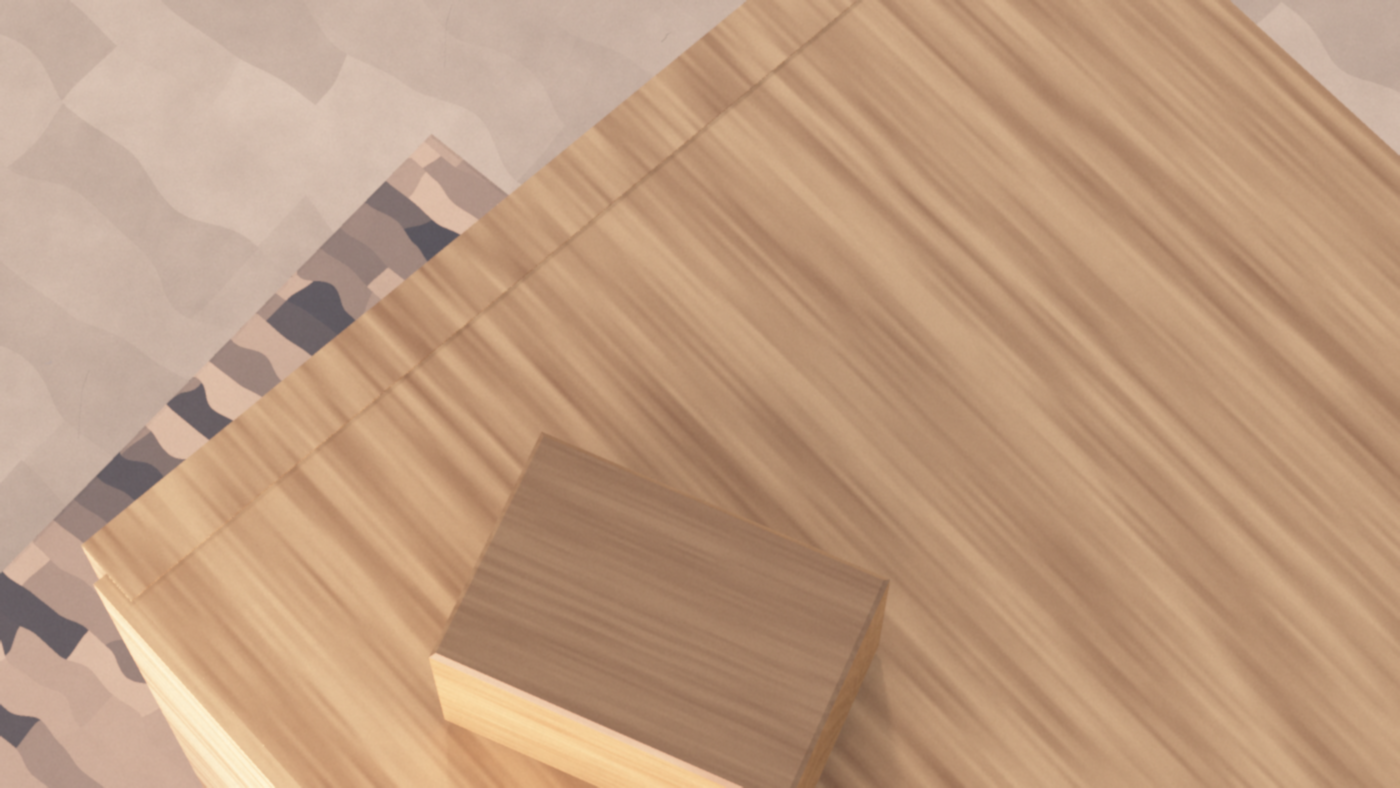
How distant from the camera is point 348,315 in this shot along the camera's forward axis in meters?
1.364

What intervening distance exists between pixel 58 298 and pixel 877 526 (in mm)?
1582

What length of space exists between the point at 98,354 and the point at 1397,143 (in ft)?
2.885

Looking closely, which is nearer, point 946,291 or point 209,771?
point 946,291

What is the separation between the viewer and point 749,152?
74.3 cm

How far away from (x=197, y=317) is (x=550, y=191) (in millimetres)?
1508

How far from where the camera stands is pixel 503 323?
0.728 meters

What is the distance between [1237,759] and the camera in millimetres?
693

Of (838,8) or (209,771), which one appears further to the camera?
(209,771)

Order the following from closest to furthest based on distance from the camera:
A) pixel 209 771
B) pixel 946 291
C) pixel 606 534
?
pixel 606 534 < pixel 946 291 < pixel 209 771

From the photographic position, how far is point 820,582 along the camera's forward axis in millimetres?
658

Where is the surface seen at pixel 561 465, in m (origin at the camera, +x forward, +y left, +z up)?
(0.667, 0.028, -0.014)

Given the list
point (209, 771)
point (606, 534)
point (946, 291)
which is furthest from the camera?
point (209, 771)

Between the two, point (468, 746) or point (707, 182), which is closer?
point (468, 746)

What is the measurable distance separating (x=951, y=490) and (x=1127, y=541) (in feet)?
0.127

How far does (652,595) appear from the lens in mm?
657

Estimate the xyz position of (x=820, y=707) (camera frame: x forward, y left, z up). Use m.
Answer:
(0.649, -0.023, -0.061)

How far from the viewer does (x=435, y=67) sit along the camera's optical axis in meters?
2.284

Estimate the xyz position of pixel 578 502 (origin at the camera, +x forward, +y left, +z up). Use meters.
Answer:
(0.664, 0.024, -0.021)

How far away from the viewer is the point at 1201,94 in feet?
2.456

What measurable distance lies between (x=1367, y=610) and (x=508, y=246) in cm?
20.0

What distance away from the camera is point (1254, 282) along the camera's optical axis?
0.732m

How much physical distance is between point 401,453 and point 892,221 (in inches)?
4.69
